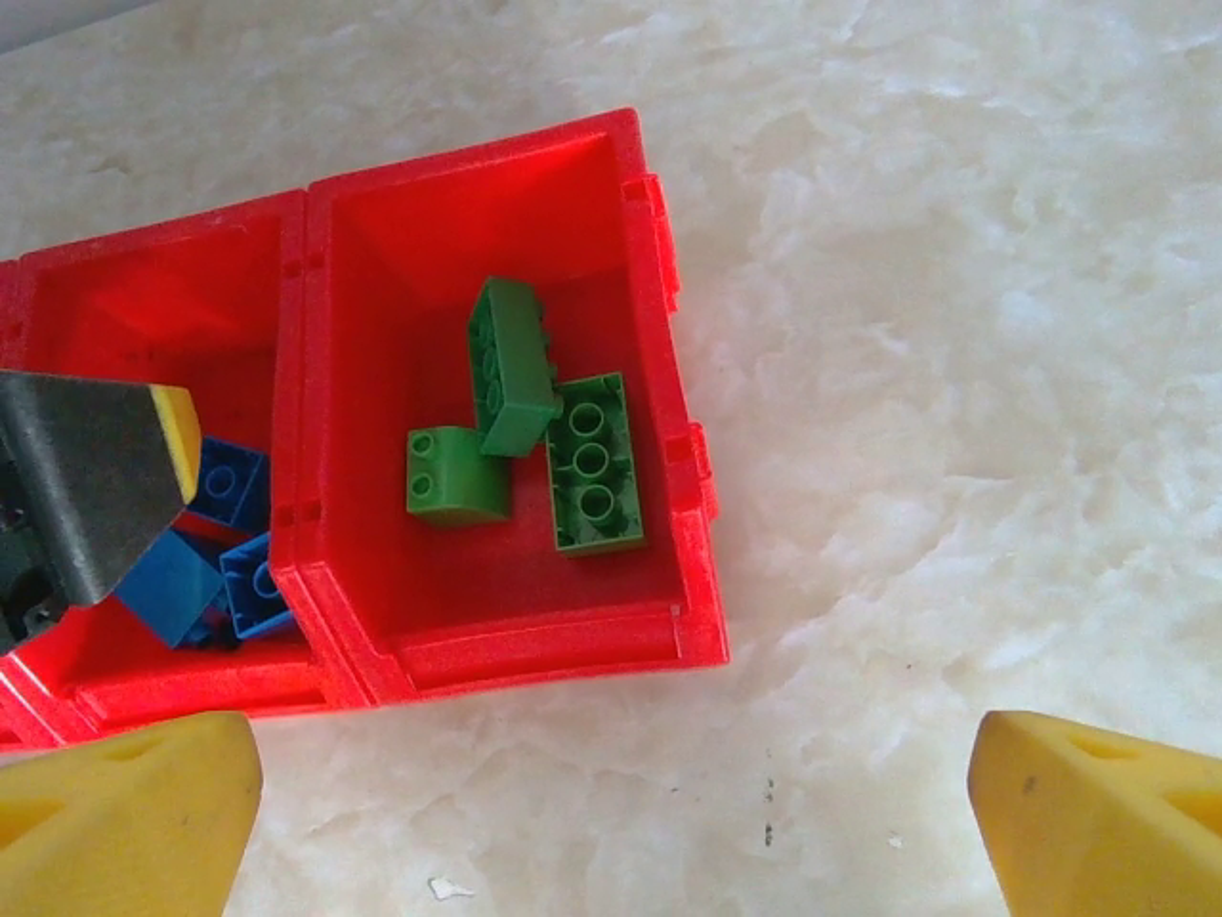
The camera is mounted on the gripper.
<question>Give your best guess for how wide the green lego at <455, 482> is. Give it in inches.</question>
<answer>It's about 1.6 inches across.</answer>
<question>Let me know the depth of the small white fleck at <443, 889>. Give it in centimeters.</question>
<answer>Depth: 26.1 centimeters.</answer>
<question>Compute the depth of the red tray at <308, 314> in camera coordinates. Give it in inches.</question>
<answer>The red tray at <308, 314> sits about 9.8 inches away.</answer>
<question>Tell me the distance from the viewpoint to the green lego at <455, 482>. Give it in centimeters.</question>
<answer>Close to 27.4 centimeters.</answer>
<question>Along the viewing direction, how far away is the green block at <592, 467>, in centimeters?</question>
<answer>About 28.1 centimeters.</answer>
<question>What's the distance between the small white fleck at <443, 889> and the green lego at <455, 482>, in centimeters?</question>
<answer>My estimate is 14.3 centimeters.</answer>
